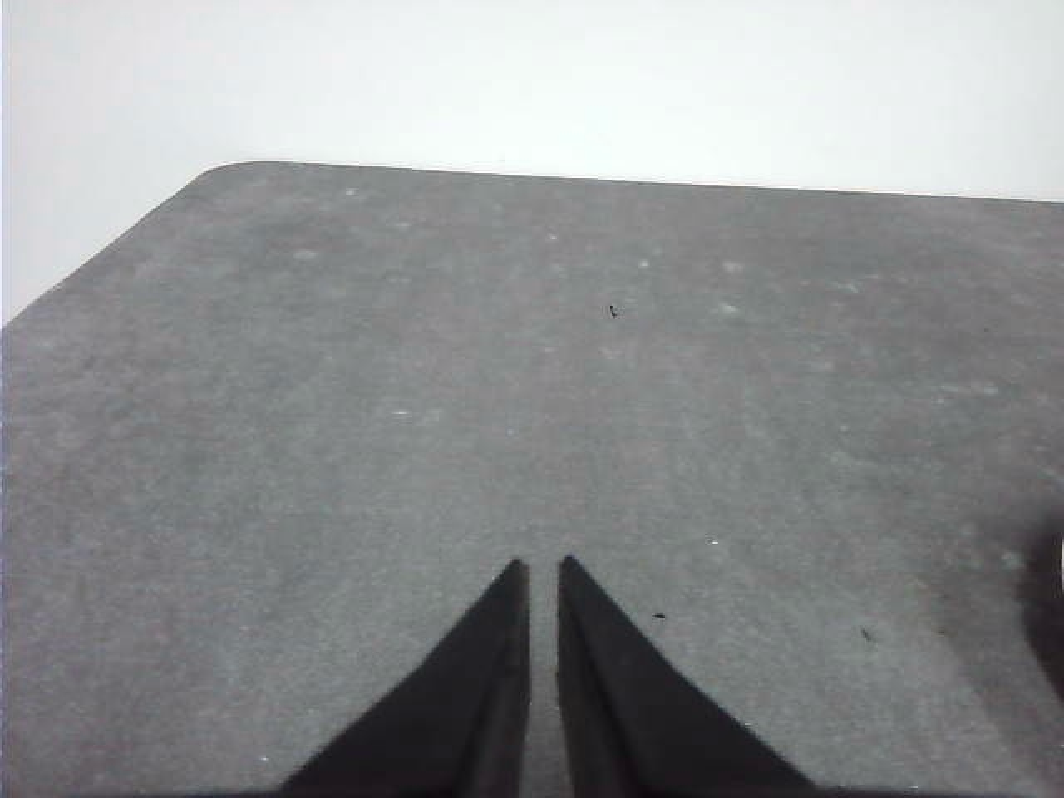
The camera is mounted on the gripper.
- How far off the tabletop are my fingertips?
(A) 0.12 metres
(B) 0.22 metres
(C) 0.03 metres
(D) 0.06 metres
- A
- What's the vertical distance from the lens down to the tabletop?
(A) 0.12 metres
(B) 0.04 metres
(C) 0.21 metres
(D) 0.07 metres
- C
